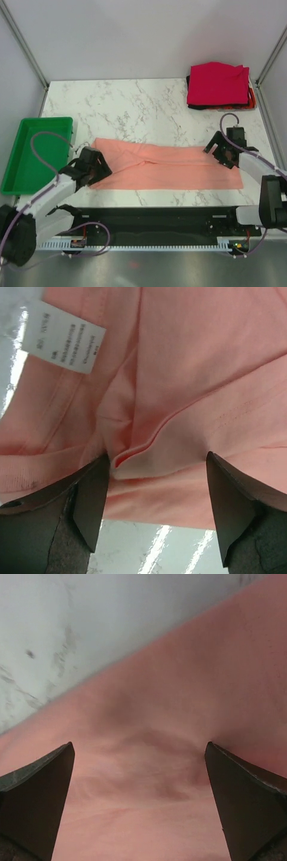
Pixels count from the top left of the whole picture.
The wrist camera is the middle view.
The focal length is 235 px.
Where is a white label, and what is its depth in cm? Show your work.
Location: (63, 336)
Endpoints: (51, 362), (70, 314)
Size in the image = sqrt((70 - 51)**2 + (362 - 314)**2) = 52 px
Physical size ~ 2.7 cm
Distance = focal length * physical size / size in the image = 235 * 2.7 / 52 = 12.2 cm
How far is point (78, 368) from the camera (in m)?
0.13
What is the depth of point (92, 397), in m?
0.14
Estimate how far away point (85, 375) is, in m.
0.13
